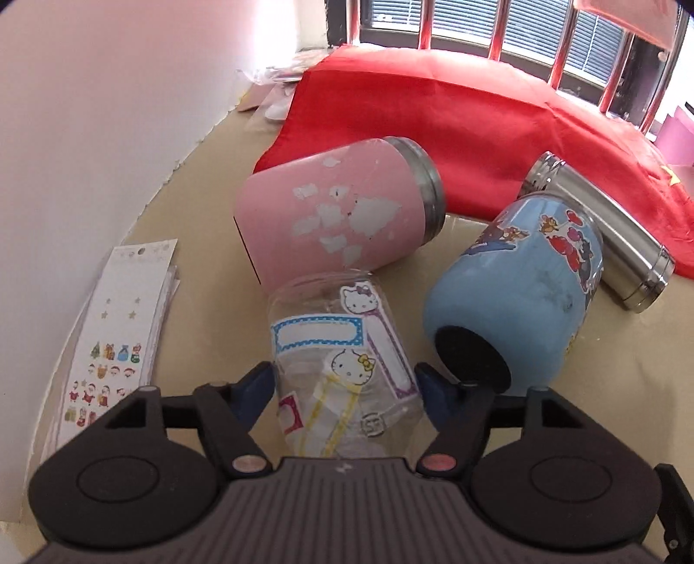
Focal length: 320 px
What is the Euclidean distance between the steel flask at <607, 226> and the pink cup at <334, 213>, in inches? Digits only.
8
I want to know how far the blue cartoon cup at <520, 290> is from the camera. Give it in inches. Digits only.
5
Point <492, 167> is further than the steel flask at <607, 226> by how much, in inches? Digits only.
4
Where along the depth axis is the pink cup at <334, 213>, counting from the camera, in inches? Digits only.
6
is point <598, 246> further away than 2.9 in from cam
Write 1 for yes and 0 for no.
1
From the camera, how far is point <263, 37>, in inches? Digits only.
16
